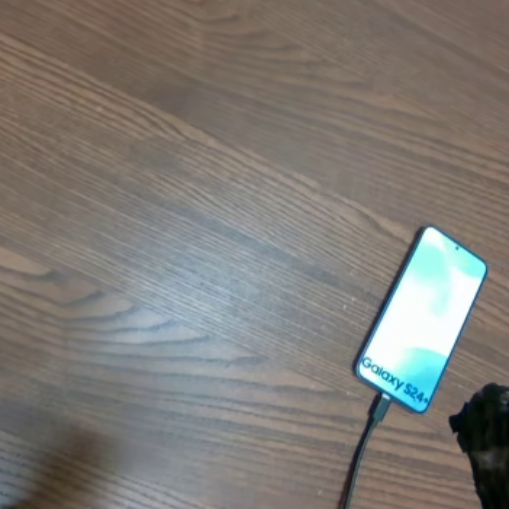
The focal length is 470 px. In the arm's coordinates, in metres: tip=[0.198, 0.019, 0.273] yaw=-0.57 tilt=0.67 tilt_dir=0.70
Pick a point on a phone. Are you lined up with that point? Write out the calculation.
Phone: at (405, 354)
Spot straight below the gripper: (122, 352)
Offset right in the image ≈ 0.242 m
Offset up in the image ≈ -0.002 m
Image right, in the arm's axes = (cos(yaw), sin(yaw)) = (cos(-0.57), sin(-0.57)) = (0.842, -0.540)
Image up, in the arm's axes = (-sin(yaw), cos(yaw)) = (0.540, 0.842)
Move = offset right × image right + offset up × image up = 0.242 × (0.842, -0.540) + (-0.002) × (0.540, 0.842) = (0.203, -0.132) m
Target = tip + move = (0.198, 0.019) + (0.203, -0.132) = (0.401, -0.113) m
Length of the move = √(0.203² + (-0.132)²) = 0.242 m
Lined up (within 0.02 m)? 0.242 ≥ 0.02, so no
